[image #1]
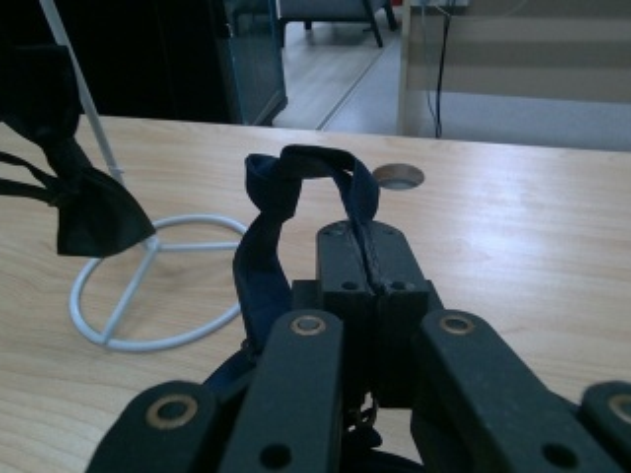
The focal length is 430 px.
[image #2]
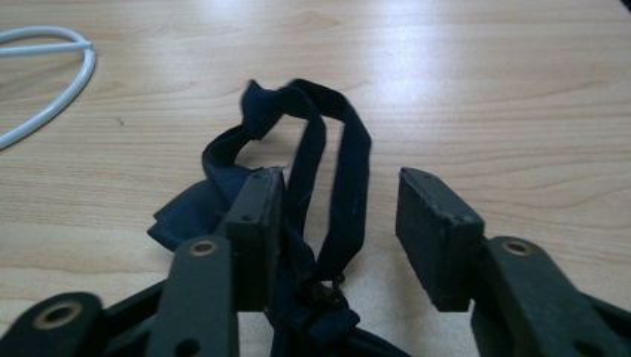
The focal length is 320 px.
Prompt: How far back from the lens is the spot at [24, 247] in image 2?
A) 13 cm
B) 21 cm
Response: A

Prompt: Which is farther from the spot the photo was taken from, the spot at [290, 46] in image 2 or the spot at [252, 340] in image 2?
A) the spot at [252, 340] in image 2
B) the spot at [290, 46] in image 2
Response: B

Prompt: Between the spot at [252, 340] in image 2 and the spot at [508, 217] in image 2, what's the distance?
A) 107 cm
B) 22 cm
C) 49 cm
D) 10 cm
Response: D

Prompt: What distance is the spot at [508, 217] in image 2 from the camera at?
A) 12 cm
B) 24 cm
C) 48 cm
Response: A

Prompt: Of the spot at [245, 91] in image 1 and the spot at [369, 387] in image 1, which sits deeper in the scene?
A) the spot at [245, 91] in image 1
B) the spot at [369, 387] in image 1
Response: A

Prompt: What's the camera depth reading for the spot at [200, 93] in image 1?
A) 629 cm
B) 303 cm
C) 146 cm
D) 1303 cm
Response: C

